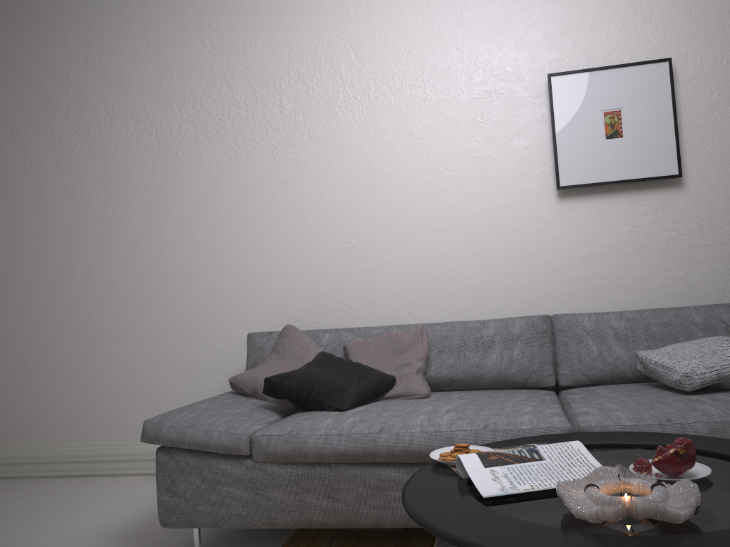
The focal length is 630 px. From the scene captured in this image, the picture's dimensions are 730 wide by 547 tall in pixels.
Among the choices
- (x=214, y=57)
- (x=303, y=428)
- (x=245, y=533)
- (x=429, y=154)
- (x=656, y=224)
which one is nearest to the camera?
(x=303, y=428)

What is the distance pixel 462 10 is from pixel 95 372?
2841mm

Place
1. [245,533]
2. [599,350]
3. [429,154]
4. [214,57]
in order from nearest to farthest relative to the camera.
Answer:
[245,533]
[599,350]
[429,154]
[214,57]

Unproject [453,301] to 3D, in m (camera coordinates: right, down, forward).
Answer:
(0.33, 0.14, 3.23)

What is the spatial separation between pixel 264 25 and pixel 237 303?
153 centimetres

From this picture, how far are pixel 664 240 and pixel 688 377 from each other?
1.04m

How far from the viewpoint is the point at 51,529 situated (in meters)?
2.71

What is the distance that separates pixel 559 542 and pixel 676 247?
2.35m

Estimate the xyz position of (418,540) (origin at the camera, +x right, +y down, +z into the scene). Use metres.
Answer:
(0.10, 0.95, 2.25)

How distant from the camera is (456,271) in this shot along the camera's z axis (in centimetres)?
324

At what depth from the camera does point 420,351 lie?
9.17 ft

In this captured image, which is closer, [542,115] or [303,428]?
[303,428]

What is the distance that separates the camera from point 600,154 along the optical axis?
306 centimetres

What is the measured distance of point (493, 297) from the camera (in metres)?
3.20

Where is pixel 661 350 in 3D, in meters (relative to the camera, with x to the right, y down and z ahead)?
(1.07, 0.30, 2.49)

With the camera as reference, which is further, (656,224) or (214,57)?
(214,57)

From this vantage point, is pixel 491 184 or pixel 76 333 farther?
pixel 76 333

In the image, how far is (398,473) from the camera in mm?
2102

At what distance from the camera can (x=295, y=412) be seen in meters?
2.67

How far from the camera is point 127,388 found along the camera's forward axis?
3.57m

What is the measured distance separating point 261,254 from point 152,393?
3.28ft

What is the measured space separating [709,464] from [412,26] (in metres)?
2.62

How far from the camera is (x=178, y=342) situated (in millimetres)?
3514
